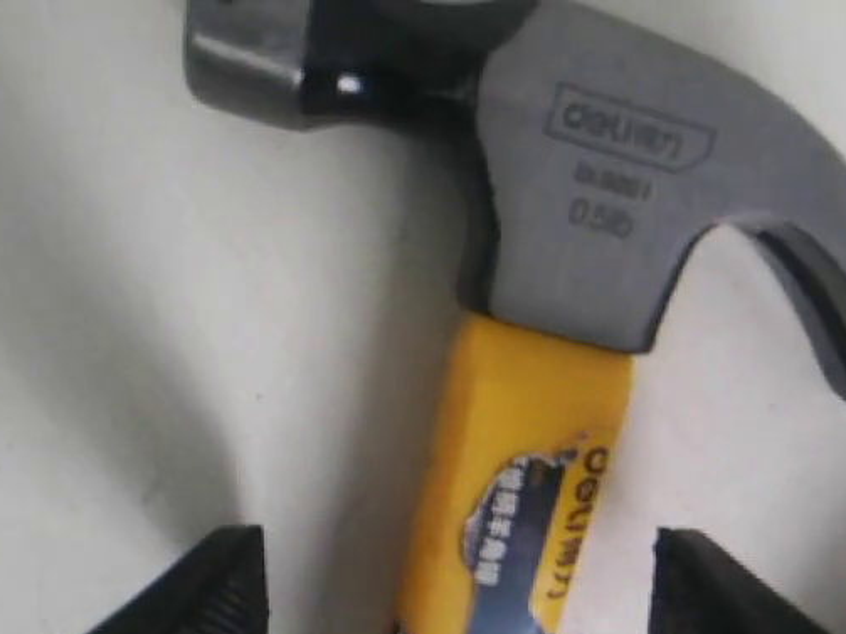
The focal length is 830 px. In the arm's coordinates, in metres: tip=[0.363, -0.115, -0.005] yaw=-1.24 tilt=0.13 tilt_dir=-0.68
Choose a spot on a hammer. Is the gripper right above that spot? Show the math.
Hammer: at (608, 143)
Spot straight below the gripper: (469, 586)
Error right in the picture ≈ 0.015 m
Error up in the picture ≈ 0.062 m
Picture right, in the arm's axes = (cos(yaw), sin(yaw)) = (cos(-1.24), sin(-1.24)) = (0.325, -0.946)
Picture up, in the arm's axes = (-sin(yaw), cos(yaw)) = (0.946, 0.325)
Move = error right · picture right + error up · picture up = 0.015 · (0.325, -0.946) + 0.062 · (0.946, 0.325) = (0.064, 0.006) m
Target = tip + move = (0.363, -0.115) + (0.064, 0.006) = (0.427, -0.109) m
Length of the move = √(0.064² + 0.006²) = 0.064 m
Lined up (within 0.02 m)? 0.064 ≥ 0.02, so no
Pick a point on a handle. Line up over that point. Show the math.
Handle: at (534, 404)
Spot straight below the gripper: (469, 586)
Error right in the picture ≈ 0.008 m
Error up in the picture ≈ 0.030 m
Picture right, in the arm's axes = (cos(yaw), sin(yaw)) = (cos(-1.24), sin(-1.24)) = (0.325, -0.946)
Picture up, in the arm's axes = (-sin(yaw), cos(yaw)) = (0.946, 0.325)
Move = error right · picture right + error up · picture up = 0.008 · (0.325, -0.946) + 0.030 · (0.946, 0.325) = (0.031, 0.002) m
Target = tip + move = (0.363, -0.115) + (0.031, 0.002) = (0.394, -0.113) m
Length of the move = √(0.031² + 0.002²) = 0.031 m
Lined up before moving (within 0.02 m)? 0.031 ≥ 0.02, so no
